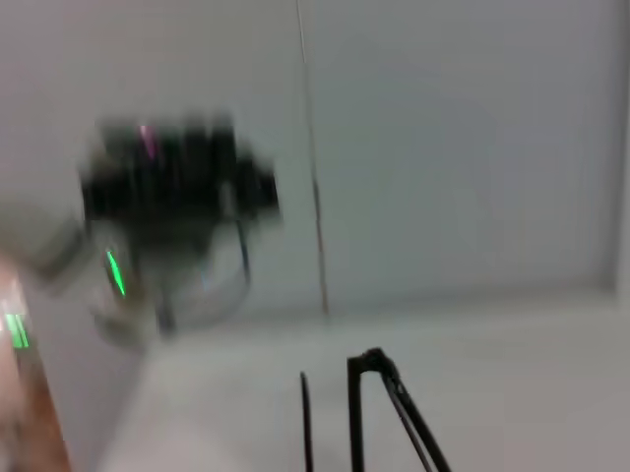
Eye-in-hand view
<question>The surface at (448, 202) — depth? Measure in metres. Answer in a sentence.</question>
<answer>In camera coordinates, the surface at (448, 202) has a depth of 0.813 m.</answer>
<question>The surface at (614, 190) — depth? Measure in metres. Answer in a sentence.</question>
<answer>In camera coordinates, the surface at (614, 190) has a depth of 0.757 m.</answer>
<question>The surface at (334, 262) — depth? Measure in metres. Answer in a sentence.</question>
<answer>In camera coordinates, the surface at (334, 262) has a depth of 0.827 m.</answer>
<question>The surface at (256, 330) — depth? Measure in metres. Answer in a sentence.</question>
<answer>In camera coordinates, the surface at (256, 330) has a depth of 0.688 m.</answer>
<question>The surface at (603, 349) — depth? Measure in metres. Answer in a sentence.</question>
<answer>In camera coordinates, the surface at (603, 349) has a depth of 0.626 m.</answer>
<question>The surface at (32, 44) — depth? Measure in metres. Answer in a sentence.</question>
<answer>In camera coordinates, the surface at (32, 44) has a depth of 0.693 m.</answer>
